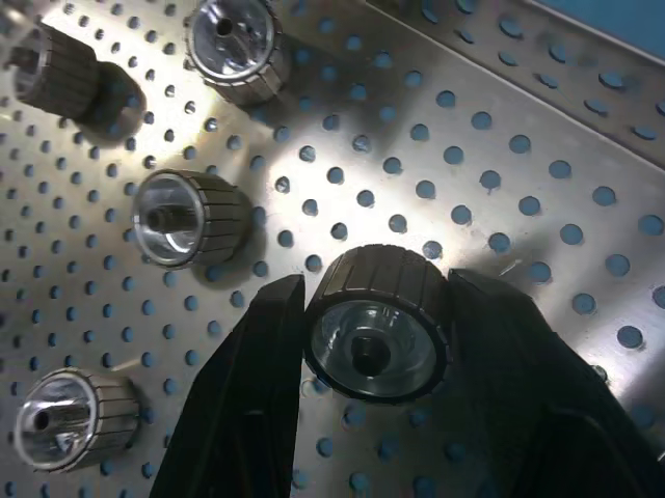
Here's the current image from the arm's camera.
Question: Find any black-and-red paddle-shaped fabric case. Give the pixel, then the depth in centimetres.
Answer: not in frame

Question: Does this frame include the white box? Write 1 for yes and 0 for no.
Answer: 0

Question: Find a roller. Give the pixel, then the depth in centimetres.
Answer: 376,325, 9.7 cm

